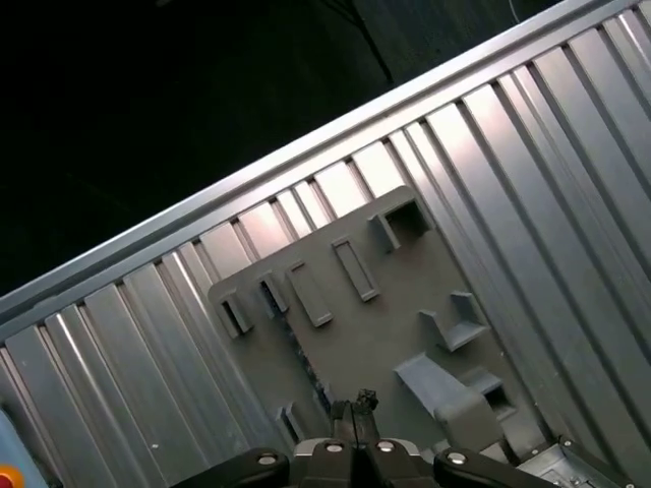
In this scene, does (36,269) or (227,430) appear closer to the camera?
(227,430)

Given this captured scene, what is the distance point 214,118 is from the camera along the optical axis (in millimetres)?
1198

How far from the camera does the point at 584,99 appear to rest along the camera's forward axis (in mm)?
381

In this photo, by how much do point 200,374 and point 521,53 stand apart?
16.75 inches

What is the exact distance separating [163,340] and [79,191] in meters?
1.03

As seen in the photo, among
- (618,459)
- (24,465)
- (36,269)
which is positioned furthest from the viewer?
(36,269)

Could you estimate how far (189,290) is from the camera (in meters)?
0.37

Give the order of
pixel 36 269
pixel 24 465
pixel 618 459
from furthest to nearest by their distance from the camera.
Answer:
pixel 36 269 > pixel 618 459 > pixel 24 465

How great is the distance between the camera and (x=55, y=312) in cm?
36.3

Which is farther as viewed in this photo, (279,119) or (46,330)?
(279,119)

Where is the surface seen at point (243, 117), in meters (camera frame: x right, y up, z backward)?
(-0.240, 0.394, -1.201)

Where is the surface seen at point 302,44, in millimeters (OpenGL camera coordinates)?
(-65, 625, -1221)

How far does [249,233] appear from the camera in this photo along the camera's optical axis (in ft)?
1.21

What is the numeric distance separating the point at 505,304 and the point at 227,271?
0.26m

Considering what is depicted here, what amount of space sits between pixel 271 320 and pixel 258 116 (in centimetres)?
97.2

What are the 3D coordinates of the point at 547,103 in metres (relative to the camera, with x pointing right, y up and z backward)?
(0.214, 0.140, -0.382)

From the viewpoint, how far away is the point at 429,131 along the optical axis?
0.38m

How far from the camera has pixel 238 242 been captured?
0.37 metres

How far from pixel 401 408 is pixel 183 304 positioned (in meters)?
0.22

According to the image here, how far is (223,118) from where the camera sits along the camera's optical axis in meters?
1.20

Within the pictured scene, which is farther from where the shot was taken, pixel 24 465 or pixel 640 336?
pixel 640 336

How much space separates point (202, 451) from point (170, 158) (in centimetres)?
100.7

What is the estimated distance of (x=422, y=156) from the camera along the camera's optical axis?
0.38 metres
